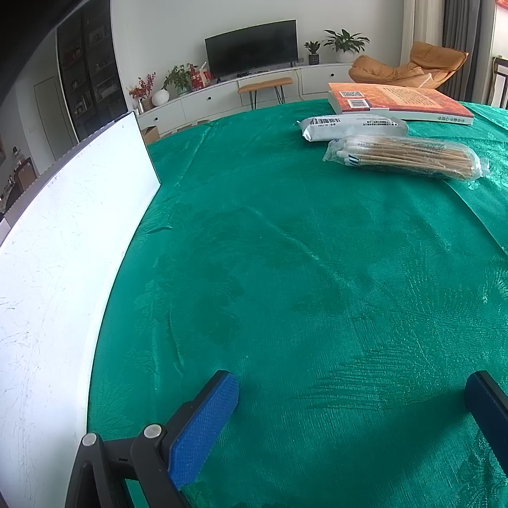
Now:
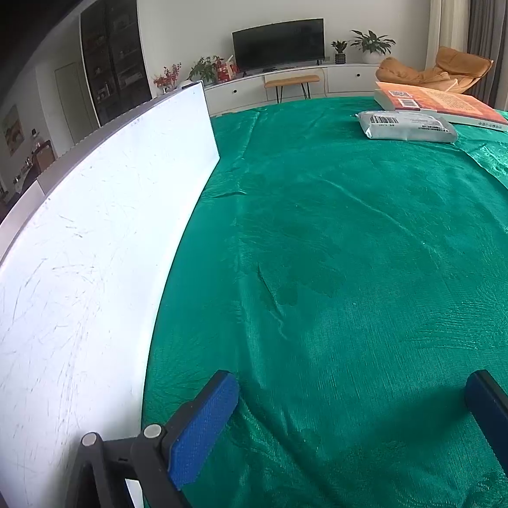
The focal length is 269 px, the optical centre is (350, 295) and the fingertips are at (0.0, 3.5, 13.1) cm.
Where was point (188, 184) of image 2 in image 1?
[119, 224]
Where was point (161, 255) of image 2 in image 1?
[93, 304]
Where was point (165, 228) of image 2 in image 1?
[97, 272]
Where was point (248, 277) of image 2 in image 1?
[160, 326]
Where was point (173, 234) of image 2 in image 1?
[106, 279]
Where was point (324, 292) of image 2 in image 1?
[220, 343]
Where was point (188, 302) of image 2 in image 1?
[115, 351]
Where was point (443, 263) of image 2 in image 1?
[355, 300]
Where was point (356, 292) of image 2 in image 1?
[250, 343]
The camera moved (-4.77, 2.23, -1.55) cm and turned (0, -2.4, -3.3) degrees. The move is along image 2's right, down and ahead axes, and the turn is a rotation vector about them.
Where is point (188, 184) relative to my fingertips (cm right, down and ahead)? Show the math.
In image 1: (119, 224)
Lens distortion: too large to triangulate
Estimated depth ~ 17.9 cm
Right of the camera ~ -13.5 cm
Down from the camera ~ -9.3 cm
From the fingertips = (right, down, depth) - fingertips = (-13.5, -9.3, 17.9) - (0.0, 3.5, 13.1) = (-13.5, -12.8, 4.8) cm
Between the fingers? no
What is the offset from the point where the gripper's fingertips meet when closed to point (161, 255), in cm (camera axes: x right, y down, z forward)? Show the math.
In image 1: (93, 304)
Lens distortion: too large to triangulate
Estimated depth ~ 14.2 cm
Right of the camera ~ -12.4 cm
Down from the camera ~ -2.6 cm
From the fingertips = (right, down, depth) - fingertips = (-12.4, -2.6, 14.2) - (0.0, 3.5, 13.1) = (-12.4, -6.1, 1.1) cm
Between the fingers? no
